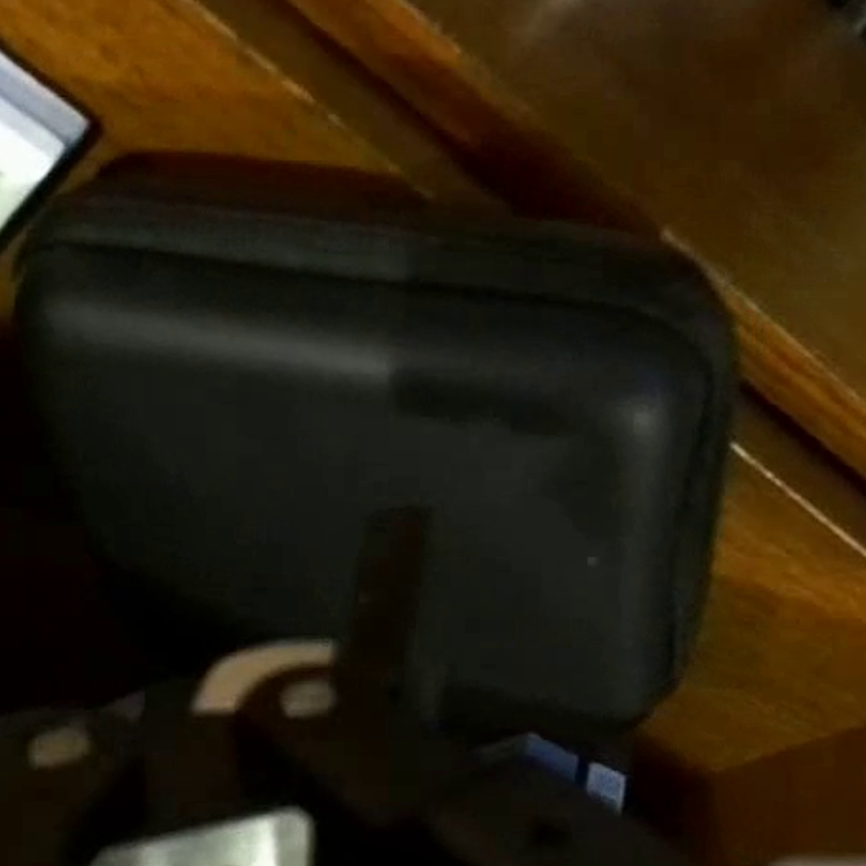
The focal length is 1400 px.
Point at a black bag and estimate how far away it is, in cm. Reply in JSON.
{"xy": [334, 367], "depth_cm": 23.1}
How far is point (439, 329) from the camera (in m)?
0.227
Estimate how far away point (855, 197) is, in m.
0.325
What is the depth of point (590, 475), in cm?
23.2
